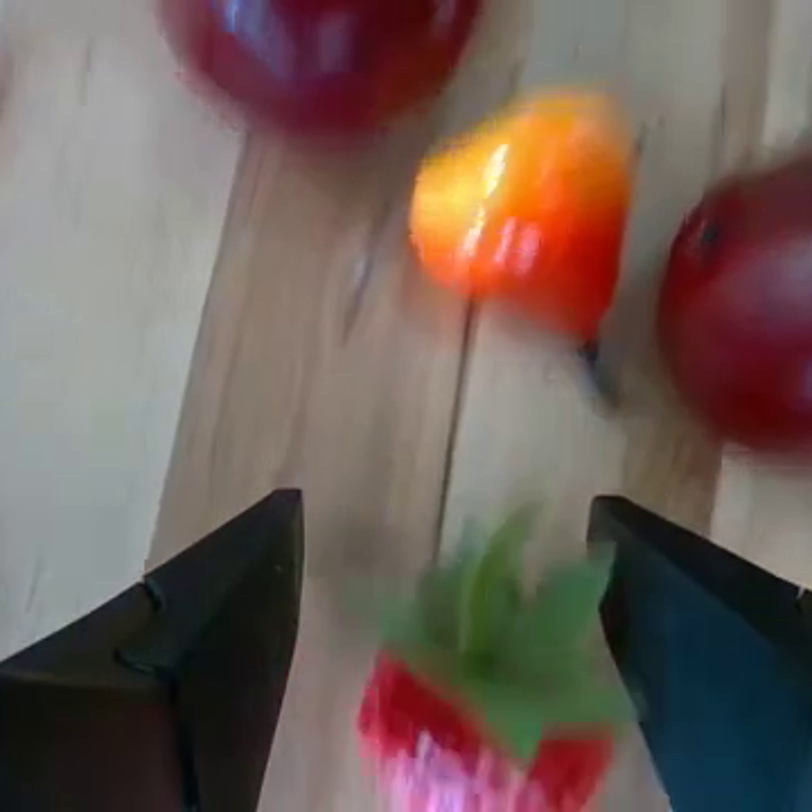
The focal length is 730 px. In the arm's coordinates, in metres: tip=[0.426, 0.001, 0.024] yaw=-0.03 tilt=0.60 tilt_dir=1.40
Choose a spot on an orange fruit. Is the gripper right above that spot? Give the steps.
Orange fruit: pixel (526, 204)
Where the gripper would land: (446, 541)
Error right in the image ≈ 0.007 m
Error up in the image ≈ 0.041 m
Image right, in the arm's axes = (cos(yaw), sin(yaw)) = (cos(-0.03), sin(-0.03)) = (1.000, -0.030)
Image up, in the arm's axes = (-sin(yaw), cos(yaw)) = (0.030, 1.000)
Move = error right × image right + error up × image up = 0.007 × (1.000, -0.030) + 0.041 × (0.030, 1.000) = (0.008, 0.041) m
New position = tip + move = (0.426, 0.001) + (0.008, 0.041) = (0.434, 0.042) m
Distance to move = √(0.008² + 0.041²) = 0.042 m
Lined up (within 0.02 m)? 0.042 ≥ 0.02, so no
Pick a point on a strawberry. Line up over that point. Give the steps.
Strawberry: pixel (479, 700)
Where the gripper would land: (446, 541)
Error right in the image ≈ 0.000 m
Error up in the image ≈ -0.020 m
Image right, in the arm's axes = (cos(yaw), sin(yaw)) = (cos(-0.03), sin(-0.03)) = (1.000, -0.030)
Image up, in the arm's axes = (-sin(yaw), cos(yaw)) = (0.030, 1.000)
Move = error right × image right + error up × image up = 0.000 × (1.000, -0.030) + (-0.020) × (0.030, 1.000) = (-0.001, -0.020) m
New position = tip + move = (0.426, 0.001) + (-0.001, -0.020) = (0.425, -0.019) m
Distance to move = √((-0.001)² + (-0.020)²) = 0.02002 m
Lined up to begin with (within 0.02 m)? 0.02002 ≥ 0.02, so no
